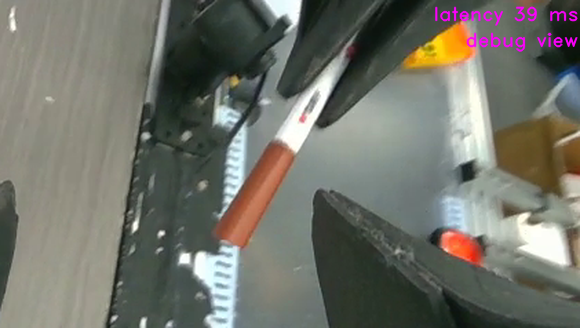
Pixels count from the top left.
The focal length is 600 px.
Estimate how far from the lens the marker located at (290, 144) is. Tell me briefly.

The distance between the lens and the marker located at (290, 144) is 0.216 meters.

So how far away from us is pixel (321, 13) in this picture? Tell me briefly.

From the lens, pixel (321, 13) is about 0.238 meters away.

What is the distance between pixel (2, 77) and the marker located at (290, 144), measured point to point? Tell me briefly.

The segment joining pixel (2, 77) and the marker located at (290, 144) has a length of 0.409 meters.

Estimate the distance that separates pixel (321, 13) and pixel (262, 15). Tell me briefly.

Measured in 3D, the distance from pixel (321, 13) to pixel (262, 15) is 0.323 meters.

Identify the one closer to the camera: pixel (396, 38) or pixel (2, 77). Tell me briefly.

Of pixel (2, 77) and pixel (396, 38), the one nearer the lens is pixel (396, 38).

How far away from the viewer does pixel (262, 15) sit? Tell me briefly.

Along the camera's viewing axis, pixel (262, 15) is 0.549 meters out.

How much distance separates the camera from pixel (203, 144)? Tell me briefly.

The camera is separated from pixel (203, 144) by 0.640 meters.

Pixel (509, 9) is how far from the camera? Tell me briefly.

Pixel (509, 9) has a depth from the camera of 3.253 meters.

